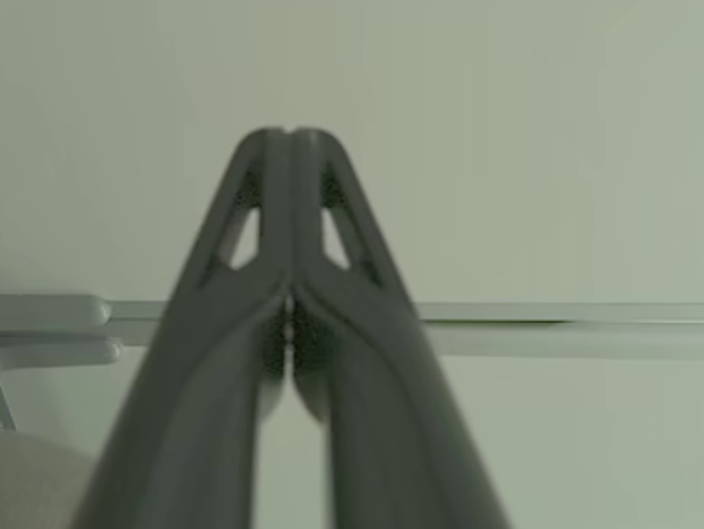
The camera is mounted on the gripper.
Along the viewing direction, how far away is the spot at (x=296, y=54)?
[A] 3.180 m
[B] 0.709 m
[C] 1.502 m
[B]
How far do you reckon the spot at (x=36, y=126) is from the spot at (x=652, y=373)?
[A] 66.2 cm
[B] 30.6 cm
[A]
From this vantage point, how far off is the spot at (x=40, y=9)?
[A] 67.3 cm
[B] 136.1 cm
[A]
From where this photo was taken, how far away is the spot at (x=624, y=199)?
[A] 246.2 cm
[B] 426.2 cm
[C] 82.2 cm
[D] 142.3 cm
[C]
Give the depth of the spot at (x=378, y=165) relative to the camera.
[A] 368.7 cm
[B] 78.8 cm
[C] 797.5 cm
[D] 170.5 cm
[B]
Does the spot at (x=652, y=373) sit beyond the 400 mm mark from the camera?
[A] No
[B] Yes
[B]
